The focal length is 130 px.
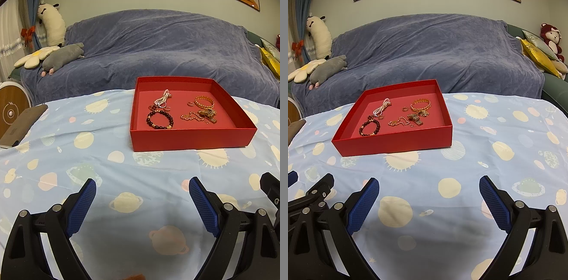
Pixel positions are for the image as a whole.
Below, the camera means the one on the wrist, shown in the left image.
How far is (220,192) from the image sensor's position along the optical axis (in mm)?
166

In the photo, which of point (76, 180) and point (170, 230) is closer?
point (170, 230)

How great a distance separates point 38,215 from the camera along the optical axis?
0.056 m

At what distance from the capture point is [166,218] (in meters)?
0.150

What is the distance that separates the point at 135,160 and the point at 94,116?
0.169 meters

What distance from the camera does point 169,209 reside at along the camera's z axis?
15.9 cm

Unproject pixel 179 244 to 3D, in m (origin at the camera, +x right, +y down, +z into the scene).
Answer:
(0.048, 0.129, 0.122)

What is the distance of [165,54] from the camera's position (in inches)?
30.81

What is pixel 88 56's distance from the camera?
100.2 centimetres

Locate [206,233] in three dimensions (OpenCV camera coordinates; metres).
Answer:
(0.087, 0.121, 0.126)

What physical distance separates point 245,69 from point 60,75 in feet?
4.613

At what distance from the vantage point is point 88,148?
0.809ft

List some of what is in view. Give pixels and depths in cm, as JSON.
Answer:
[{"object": "cloth", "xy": [121, 151], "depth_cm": 23.8}, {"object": "red tray", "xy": [190, 140], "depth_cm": 20.9}]

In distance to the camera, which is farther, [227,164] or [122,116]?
[122,116]

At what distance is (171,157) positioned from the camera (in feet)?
0.720

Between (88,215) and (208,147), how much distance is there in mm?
228

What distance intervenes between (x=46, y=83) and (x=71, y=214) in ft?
3.710

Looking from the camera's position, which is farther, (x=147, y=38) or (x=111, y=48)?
(x=111, y=48)
